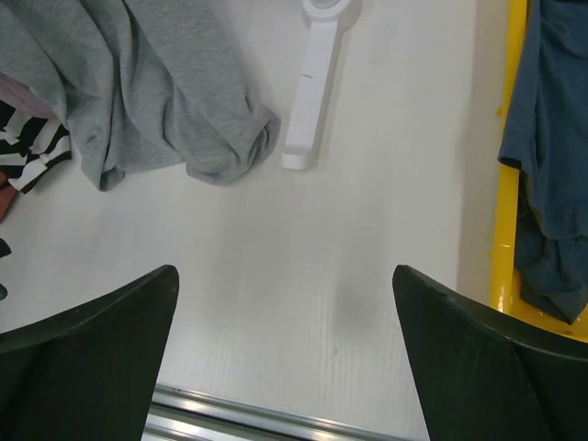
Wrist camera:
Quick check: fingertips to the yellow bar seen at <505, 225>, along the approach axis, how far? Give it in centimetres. 7.8
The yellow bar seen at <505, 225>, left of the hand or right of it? right
